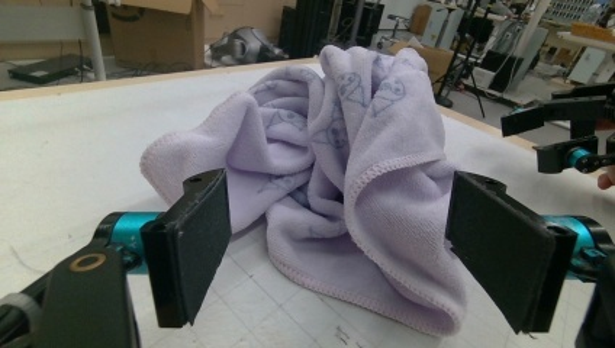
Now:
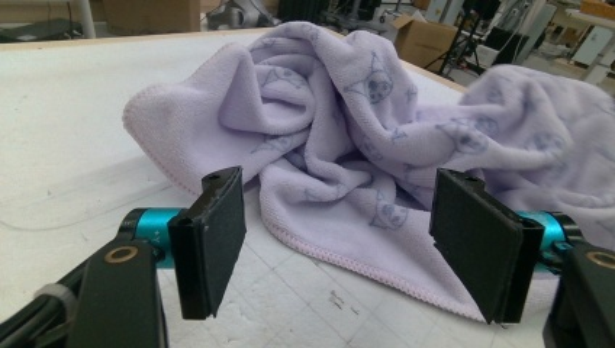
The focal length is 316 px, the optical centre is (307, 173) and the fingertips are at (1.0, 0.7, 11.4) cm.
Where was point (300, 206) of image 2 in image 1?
[304, 243]
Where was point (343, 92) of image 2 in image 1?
[342, 133]
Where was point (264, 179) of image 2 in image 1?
[271, 217]
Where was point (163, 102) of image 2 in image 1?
[178, 149]
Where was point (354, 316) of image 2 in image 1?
out of view
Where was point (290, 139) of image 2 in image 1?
[294, 179]
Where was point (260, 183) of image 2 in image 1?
[267, 221]
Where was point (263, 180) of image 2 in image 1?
[269, 219]
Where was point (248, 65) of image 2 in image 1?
[255, 112]
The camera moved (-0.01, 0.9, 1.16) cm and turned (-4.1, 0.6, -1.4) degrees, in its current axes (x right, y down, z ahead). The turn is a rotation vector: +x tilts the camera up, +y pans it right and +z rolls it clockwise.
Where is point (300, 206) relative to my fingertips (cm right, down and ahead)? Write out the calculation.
Match in image 1: (304, 243)
Lens distortion: small
Corrected for the turn = (304, 243) rotated by (4.1, -0.6, 1.4) degrees = (299, 219)
Disparity in y = 219 − 206 = 13 px
Pixels from centre = 219 − 173 = 46 px
Depth = (focal length × move down − pixels from centre × move ahead) / disparity = (316 × 0.9 − 46 × 1.16) / 13 = (284.4 − 53.36) / 13 = 231.04 / 13 = 17.8 cm
Right of the camera = (x − centre x) × depth / focal length = (300 − 307) × 17.8 / 316 = -0.4 cm
Down from the camera = (y − centre y) × depth / focal length = (206 − 173) × 17.8 / 316 = 1.9 cm
From the fingertips = (right, down, depth) − fingertips = (-0.4, 1.9, 17.8) − (1.0, 0.7, 11.4) = (-1.4, 1.2, 6.4) cm
Between the fingers? no
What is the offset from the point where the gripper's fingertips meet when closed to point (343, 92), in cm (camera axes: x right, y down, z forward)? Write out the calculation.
Match in image 1: (342, 133)
Lens distortion: small
Corrected for the turn = (342, 133) rotated by (4.1, -0.6, 1.4) degrees = (340, 111)
Disparity in y = 111 − 92 = 19 px
Pixels from centre = 111 − 173 = -62 px
Depth = (focal length × move down − pixels from centre × move ahead) / disparity = (316 × 0.9 − (-62) × 1.16) / 19 = (284.4 − (-71.92)) / 19 = 356.32 / 19 = 18.8 cm
Right of the camera = (x − centre x) × depth / focal length = (343 − 307) × 18.8 / 316 = 2.1 cm
Down from the camera = (y − centre y) × depth / focal length = (92 − 173) × 18.8 / 316 = -4.8 cm
From the fingertips = (right, down, depth) − fingertips = (2.1, -4.8, 18.8) − (1.0, 0.7, 11.4) = (1.1, -5.5, 7.4) cm
Between the fingers? no
